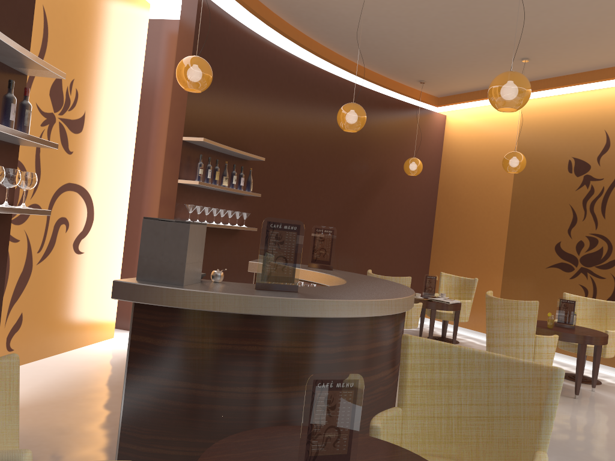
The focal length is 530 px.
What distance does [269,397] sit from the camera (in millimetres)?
2844

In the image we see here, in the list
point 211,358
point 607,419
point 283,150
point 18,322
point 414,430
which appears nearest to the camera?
point 414,430

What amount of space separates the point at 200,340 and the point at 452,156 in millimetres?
7671

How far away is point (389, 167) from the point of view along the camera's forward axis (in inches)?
351

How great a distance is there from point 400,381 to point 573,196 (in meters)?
6.22

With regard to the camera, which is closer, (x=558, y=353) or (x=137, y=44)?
(x=137, y=44)

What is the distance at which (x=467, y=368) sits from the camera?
256 cm

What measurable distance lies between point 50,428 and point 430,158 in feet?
25.1

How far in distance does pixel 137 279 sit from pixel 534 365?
2.00 meters

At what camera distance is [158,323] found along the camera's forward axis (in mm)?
2756

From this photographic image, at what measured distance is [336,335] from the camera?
3022 mm

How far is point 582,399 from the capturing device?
562 centimetres

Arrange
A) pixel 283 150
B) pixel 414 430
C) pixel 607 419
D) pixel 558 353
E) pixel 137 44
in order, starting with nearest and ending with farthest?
pixel 414 430 → pixel 607 419 → pixel 137 44 → pixel 283 150 → pixel 558 353

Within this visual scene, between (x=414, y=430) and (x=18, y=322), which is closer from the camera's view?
(x=414, y=430)

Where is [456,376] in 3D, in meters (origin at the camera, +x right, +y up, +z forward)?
(0.72, -0.71, 2.57)

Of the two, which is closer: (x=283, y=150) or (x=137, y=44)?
(x=137, y=44)

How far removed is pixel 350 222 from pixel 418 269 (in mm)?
1895

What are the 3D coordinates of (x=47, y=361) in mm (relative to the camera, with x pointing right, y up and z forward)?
(-2386, -1200, 4892)

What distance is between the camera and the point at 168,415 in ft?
9.04

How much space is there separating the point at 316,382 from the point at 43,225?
3.91 m

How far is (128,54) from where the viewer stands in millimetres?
5724

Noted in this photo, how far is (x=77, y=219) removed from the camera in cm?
520

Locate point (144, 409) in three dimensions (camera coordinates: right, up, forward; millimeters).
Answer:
(-846, -927, 2763)
